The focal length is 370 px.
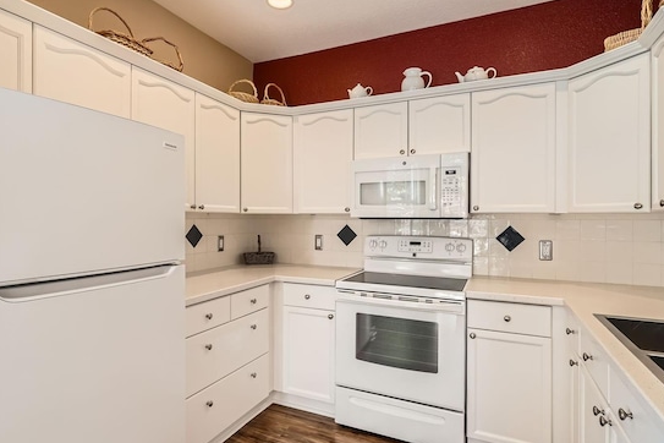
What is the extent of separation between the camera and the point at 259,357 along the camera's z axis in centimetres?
243

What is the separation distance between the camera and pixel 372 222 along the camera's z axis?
2.88 meters

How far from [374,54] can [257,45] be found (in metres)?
0.93

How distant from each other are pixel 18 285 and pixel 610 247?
285 centimetres

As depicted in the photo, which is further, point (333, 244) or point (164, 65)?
point (333, 244)

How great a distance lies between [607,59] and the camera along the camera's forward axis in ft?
6.36

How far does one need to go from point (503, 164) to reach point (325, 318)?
4.80 ft

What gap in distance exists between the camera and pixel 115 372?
124 cm

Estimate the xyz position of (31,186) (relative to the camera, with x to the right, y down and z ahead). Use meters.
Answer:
(-0.84, -0.10, 1.00)

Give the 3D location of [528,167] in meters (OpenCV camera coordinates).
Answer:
(1.16, -0.32, 2.24)

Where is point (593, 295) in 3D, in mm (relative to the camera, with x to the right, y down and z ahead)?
(1342, 380, 1969)

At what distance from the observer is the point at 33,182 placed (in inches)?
39.5

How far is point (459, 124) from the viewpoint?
7.81 ft

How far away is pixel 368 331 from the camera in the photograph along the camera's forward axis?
7.50ft

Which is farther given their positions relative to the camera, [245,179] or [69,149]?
[245,179]

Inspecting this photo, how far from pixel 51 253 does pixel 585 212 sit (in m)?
2.45

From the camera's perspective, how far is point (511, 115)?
7.44 ft

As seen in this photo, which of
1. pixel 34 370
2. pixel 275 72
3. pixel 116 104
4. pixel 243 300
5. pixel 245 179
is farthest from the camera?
pixel 275 72

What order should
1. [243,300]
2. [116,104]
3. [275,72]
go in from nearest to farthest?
[116,104] → [243,300] → [275,72]

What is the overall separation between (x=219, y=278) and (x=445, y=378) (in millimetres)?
1487

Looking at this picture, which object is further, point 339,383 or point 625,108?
point 339,383

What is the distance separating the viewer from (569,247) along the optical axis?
2394 mm

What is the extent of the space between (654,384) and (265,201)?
2.31 meters
